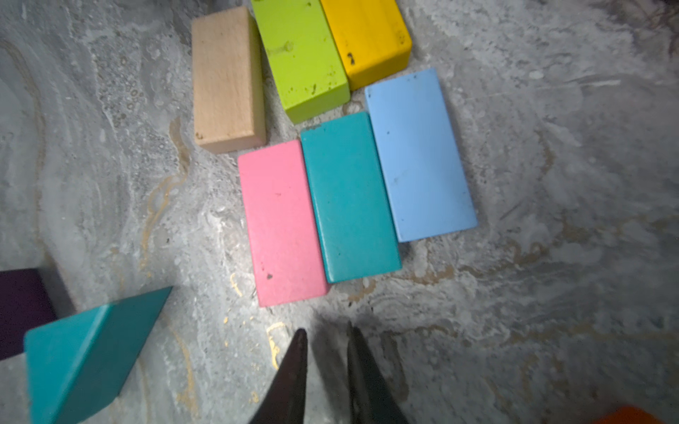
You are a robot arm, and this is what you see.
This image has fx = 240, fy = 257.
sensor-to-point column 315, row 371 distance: 101 mm
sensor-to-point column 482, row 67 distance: 105 mm
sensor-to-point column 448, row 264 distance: 99 mm
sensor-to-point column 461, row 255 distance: 98 mm
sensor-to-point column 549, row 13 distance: 103 mm
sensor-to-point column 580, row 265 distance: 92 mm
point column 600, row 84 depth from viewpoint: 98 mm
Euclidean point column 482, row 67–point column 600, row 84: 46 mm
